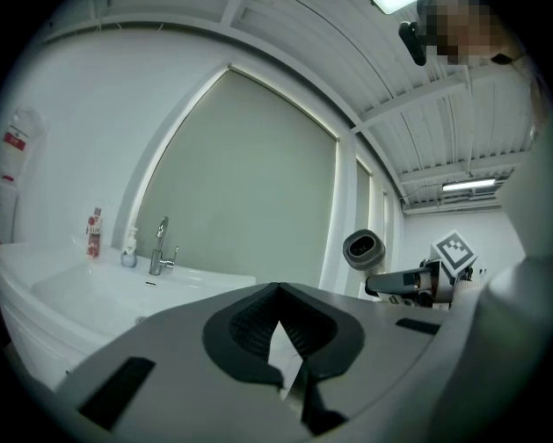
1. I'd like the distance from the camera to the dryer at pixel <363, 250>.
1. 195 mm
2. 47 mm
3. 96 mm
1. 195 mm
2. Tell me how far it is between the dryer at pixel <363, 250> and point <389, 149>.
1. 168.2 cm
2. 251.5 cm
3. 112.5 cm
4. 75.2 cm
2. 251.5 cm
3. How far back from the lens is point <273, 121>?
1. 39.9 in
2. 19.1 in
1. 39.9 in
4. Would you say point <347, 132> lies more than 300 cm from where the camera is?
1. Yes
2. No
2. No
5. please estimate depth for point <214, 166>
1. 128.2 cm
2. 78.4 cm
2. 78.4 cm
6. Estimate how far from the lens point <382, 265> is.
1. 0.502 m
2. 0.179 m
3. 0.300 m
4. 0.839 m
2. 0.179 m
